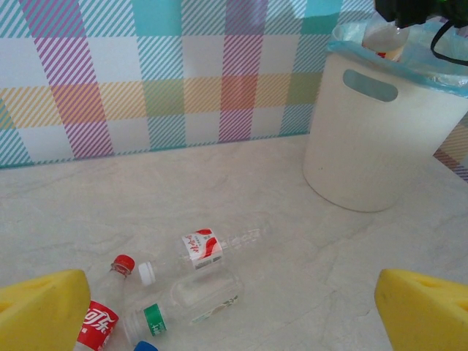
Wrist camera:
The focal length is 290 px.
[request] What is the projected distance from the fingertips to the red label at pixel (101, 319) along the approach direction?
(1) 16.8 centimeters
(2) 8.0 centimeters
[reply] (1)
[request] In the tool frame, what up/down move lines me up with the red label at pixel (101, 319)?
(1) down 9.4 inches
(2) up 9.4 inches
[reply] (1)
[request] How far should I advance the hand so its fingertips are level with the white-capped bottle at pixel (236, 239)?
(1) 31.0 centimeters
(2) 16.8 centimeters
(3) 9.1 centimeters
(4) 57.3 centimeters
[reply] (1)
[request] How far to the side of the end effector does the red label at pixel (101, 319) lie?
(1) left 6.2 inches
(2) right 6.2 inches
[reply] (1)
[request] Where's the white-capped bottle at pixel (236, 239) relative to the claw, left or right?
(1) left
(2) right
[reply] (2)
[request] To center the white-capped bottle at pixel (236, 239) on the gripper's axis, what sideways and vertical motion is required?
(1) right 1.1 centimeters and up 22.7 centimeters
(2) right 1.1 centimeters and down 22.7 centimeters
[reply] (2)
